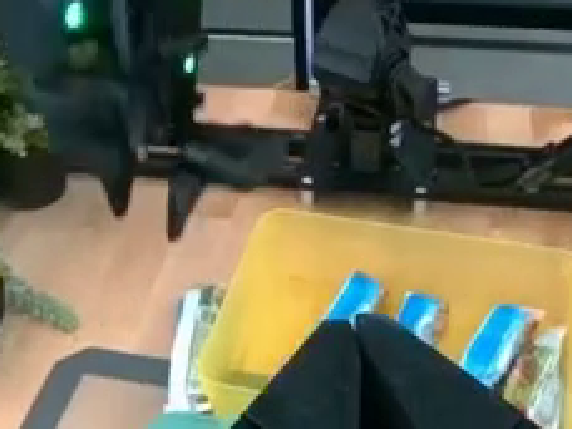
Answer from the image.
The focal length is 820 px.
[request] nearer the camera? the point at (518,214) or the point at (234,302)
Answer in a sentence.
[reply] Depth-wise, of the point at (518,214) and the point at (234,302), the nearer is the point at (234,302).
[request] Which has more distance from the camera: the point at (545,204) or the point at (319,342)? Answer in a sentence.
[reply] Between the point at (319,342) and the point at (545,204), the object deeper in the scene is the point at (545,204).
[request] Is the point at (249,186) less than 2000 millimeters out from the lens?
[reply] Yep
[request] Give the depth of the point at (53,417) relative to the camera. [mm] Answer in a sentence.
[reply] The depth of the point at (53,417) is 598 millimeters.
